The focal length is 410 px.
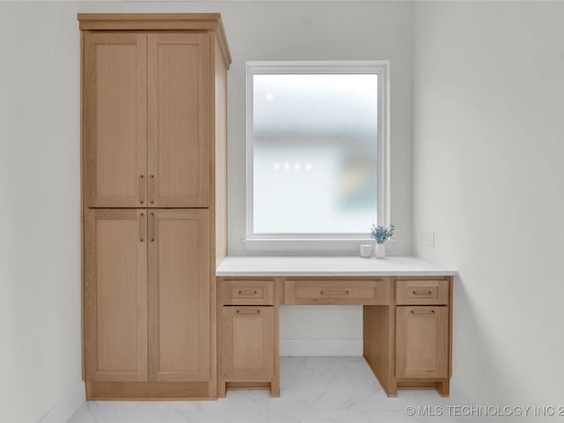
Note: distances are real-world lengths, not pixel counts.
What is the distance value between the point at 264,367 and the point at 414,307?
3.22 feet

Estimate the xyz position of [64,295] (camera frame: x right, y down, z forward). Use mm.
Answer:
(-1210, 469, 2231)

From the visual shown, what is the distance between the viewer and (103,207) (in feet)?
7.91

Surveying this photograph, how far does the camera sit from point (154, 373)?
7.98ft

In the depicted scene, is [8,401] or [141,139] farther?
[141,139]

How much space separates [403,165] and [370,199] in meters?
0.36

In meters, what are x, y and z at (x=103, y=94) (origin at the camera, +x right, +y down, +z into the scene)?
(-1.06, -0.70, 2.39)

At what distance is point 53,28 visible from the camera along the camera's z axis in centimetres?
213

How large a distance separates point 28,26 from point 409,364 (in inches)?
108

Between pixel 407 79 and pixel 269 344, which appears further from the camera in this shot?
pixel 407 79

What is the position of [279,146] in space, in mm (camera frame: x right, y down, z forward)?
(-25, -516, 3214)

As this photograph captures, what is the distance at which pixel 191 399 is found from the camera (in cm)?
247

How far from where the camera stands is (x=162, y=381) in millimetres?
2442

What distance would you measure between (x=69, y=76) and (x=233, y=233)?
1511 mm

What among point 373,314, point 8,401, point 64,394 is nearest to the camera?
point 8,401

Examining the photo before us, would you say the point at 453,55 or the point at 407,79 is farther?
the point at 407,79

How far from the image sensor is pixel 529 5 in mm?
1768

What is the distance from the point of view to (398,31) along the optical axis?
123 inches

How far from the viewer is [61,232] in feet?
7.23

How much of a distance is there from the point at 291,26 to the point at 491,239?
2.10 m

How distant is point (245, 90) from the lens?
3.11 metres

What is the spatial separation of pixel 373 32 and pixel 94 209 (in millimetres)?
2381

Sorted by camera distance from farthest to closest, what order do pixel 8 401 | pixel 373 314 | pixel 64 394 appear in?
pixel 373 314 → pixel 64 394 → pixel 8 401
